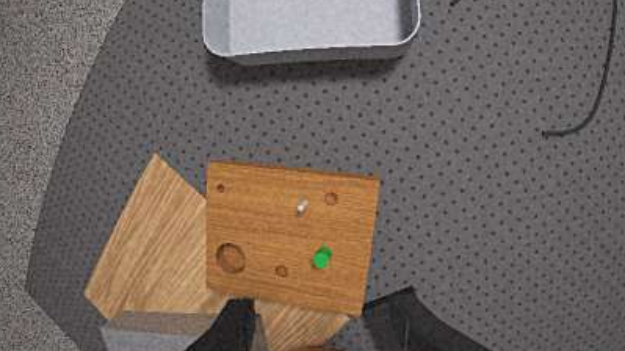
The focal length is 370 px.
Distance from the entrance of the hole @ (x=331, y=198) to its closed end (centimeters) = 0.7
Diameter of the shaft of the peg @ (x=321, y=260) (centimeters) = 1.5
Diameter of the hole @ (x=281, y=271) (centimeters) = 1.4
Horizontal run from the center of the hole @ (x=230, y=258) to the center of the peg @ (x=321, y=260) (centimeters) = 9.8
